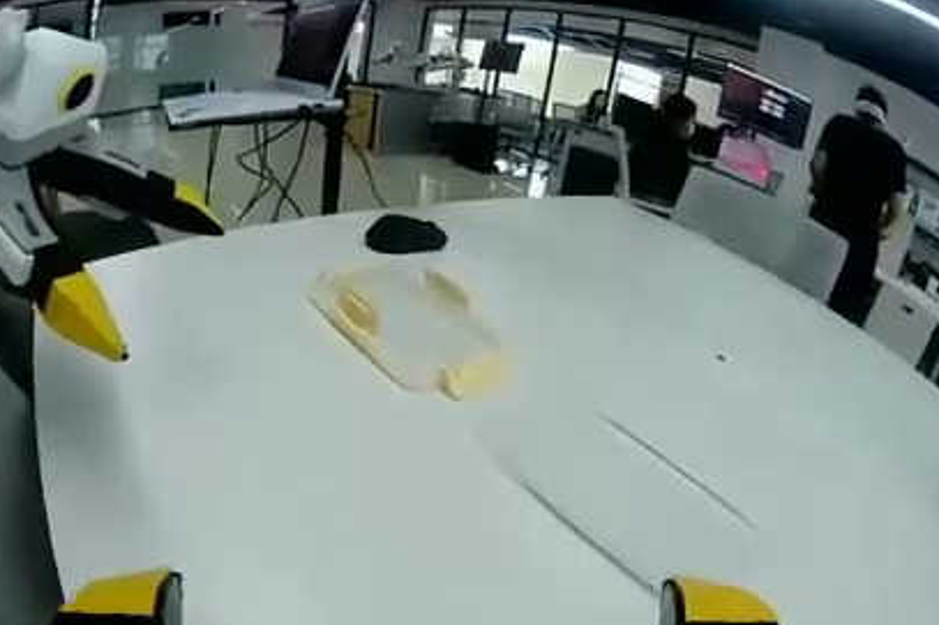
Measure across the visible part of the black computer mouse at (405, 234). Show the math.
Actual size ≈ 9.8 cm
Edge pixels: (365, 234), (444, 234)
Size in the image = 444 - 365 = 79 px
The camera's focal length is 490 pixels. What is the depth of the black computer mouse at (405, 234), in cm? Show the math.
Depth = focal length × actual size / size in the image = 490 × 9.8 / 79 = 60.8 cm
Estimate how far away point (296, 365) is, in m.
0.361
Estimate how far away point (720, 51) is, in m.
3.502
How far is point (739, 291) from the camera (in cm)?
67.3
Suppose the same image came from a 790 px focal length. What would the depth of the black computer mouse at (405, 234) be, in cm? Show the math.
Depth = focal length × actual size / size in the image = 790 × 9.8 / 79 = 98.0 cm
